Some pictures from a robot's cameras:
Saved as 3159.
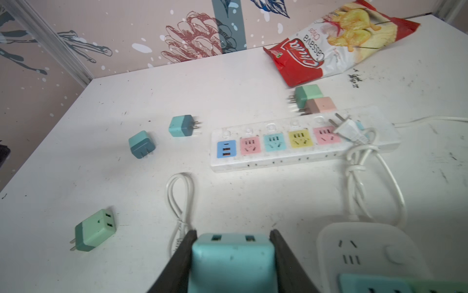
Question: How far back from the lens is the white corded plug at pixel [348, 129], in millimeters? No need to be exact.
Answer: 240 millimeters from the camera.

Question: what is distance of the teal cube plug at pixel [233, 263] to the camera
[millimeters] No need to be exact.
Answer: About 73 millimeters from the camera.

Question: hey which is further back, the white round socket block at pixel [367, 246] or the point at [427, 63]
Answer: My answer is the point at [427, 63].

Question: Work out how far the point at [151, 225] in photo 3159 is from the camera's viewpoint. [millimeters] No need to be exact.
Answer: Around 270 millimeters.

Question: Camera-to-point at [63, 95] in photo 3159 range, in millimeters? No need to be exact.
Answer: About 585 millimeters.

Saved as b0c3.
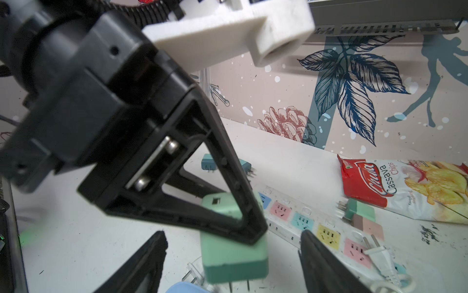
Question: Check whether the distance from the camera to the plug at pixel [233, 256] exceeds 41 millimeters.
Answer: Yep

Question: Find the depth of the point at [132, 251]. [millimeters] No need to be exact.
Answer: Estimated at 275 millimeters.

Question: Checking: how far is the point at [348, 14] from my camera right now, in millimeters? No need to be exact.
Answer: Depth: 367 millimeters.

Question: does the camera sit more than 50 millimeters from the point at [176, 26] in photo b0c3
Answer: Yep

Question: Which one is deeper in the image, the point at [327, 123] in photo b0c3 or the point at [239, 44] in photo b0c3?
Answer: The point at [327, 123] in photo b0c3 is deeper.

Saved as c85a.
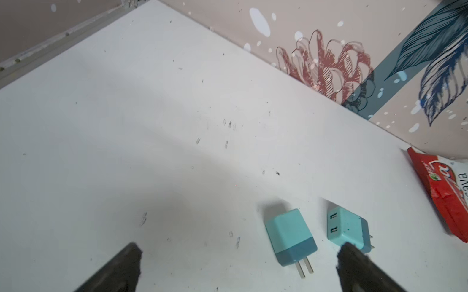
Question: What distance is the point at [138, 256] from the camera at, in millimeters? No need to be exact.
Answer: About 99 millimeters.

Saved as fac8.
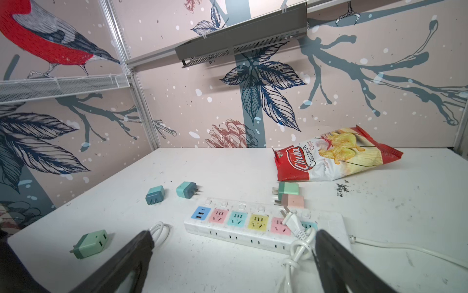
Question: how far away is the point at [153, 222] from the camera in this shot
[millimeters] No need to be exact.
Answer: The point at [153, 222] sits about 402 millimeters away.

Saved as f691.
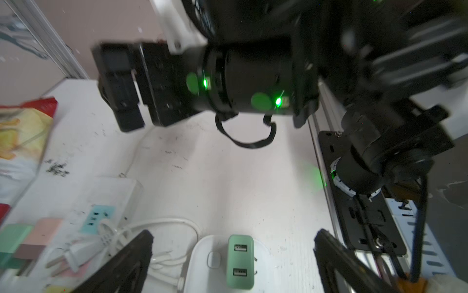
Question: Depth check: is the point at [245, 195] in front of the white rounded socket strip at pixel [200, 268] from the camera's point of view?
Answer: Nope

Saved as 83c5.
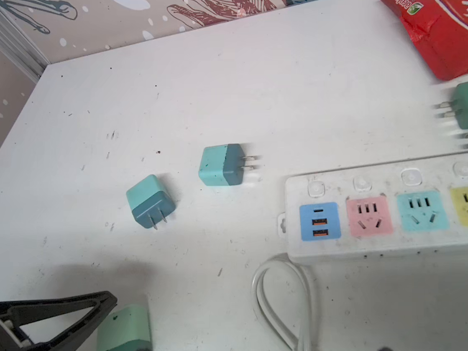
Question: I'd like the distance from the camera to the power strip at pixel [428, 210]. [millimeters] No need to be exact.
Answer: About 216 millimeters from the camera.

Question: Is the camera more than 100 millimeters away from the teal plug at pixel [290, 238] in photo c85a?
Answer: Yep

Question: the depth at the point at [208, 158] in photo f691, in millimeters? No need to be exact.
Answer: Depth: 315 millimeters.

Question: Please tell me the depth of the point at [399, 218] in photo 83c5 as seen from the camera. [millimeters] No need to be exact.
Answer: Estimated at 221 millimeters.

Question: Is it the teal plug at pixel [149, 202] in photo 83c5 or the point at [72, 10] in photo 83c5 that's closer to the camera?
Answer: the teal plug at pixel [149, 202] in photo 83c5

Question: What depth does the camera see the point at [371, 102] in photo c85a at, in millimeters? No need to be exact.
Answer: Estimated at 502 millimeters.

